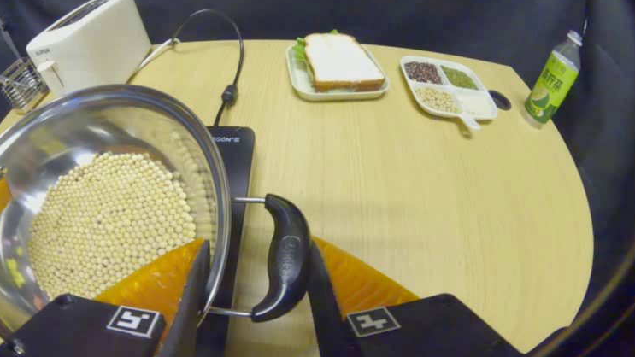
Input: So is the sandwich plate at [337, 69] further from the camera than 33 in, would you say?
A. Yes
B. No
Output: B.
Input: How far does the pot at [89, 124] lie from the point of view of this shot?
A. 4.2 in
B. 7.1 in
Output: B.
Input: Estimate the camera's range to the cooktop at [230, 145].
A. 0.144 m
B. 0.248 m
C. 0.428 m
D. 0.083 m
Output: B.
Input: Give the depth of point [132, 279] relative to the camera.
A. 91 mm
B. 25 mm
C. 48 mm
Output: A.
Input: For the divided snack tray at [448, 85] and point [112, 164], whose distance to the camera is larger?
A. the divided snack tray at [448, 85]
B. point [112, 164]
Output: A.
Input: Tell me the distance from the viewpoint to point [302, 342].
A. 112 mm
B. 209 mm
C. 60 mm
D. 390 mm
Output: B.
